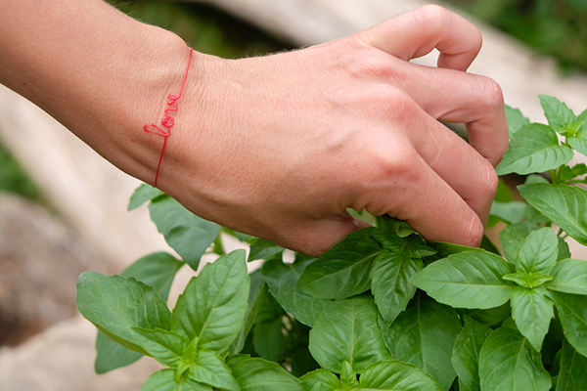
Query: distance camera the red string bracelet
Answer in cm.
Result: about 31.1cm
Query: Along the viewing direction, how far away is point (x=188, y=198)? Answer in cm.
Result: about 32.2cm
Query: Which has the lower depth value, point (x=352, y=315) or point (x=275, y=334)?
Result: point (x=352, y=315)
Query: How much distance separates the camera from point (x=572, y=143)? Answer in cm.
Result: about 32.6cm
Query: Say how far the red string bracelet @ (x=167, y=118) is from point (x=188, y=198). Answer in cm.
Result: about 3.5cm
